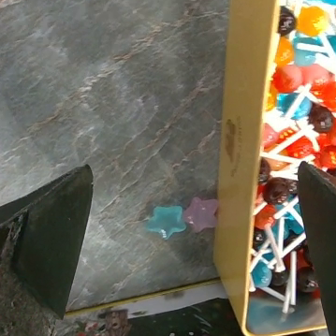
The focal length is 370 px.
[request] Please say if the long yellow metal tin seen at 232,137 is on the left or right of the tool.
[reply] Right, as far as I can tell.
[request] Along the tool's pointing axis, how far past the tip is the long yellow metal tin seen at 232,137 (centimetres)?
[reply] Around 2.6cm to go.
